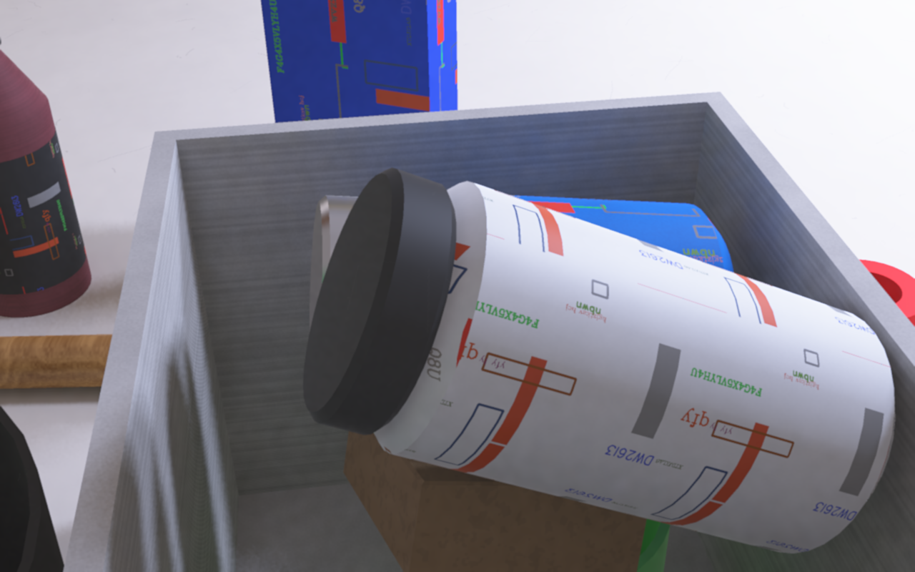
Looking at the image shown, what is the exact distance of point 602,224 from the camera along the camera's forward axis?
0.315 meters

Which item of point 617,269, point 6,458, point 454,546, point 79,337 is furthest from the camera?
point 79,337

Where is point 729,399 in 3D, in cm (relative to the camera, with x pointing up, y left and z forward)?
(-2.5, -6.0, 23.9)

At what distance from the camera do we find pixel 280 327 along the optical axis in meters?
0.410

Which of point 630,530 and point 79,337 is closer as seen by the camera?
point 630,530

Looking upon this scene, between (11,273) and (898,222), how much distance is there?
0.500m

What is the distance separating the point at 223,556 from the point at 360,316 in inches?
7.84

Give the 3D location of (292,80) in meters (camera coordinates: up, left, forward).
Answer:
(0.106, 0.085, 0.552)

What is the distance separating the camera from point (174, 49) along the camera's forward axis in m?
0.872

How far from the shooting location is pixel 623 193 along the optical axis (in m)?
0.397

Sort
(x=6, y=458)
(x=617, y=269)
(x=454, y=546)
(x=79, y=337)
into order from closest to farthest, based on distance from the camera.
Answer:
1. (x=617, y=269)
2. (x=454, y=546)
3. (x=6, y=458)
4. (x=79, y=337)

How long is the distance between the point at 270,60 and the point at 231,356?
19.8 cm

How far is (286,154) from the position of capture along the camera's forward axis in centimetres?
36.9

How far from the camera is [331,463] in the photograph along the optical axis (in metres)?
0.452

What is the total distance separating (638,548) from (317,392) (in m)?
0.109

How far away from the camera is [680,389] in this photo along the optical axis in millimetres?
235

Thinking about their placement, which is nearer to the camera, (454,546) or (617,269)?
(617,269)

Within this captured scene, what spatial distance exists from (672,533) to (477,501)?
0.185 m

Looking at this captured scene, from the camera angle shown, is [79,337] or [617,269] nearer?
[617,269]

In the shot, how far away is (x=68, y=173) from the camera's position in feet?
2.297

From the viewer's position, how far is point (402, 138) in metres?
0.372

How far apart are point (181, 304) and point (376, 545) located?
0.144 m

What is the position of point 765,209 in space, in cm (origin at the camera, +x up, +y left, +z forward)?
(2.4, -9.7, 33.8)
